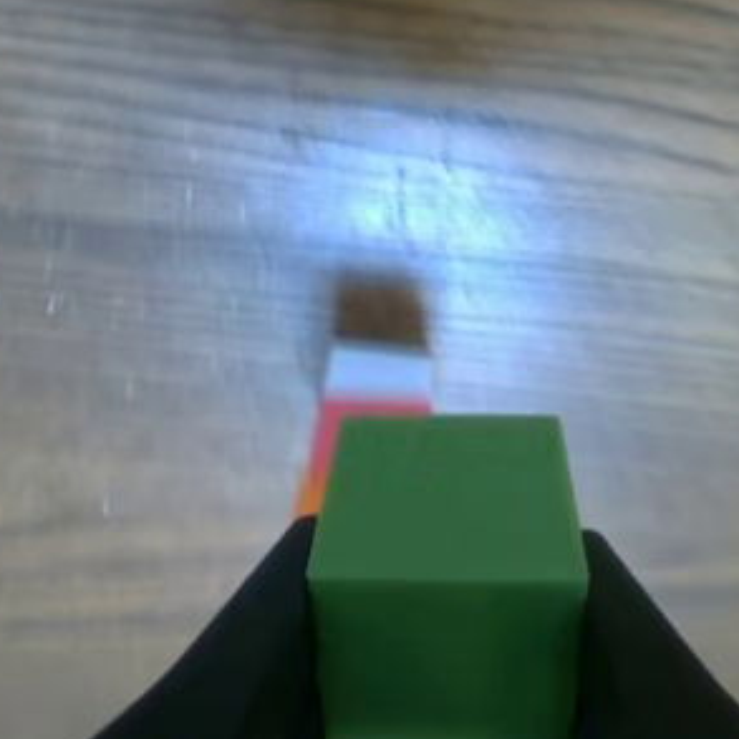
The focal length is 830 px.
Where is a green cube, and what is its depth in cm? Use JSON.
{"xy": [450, 561], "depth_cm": 7.6}
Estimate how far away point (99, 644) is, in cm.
26.5
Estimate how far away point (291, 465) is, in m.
0.233
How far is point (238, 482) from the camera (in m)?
0.236
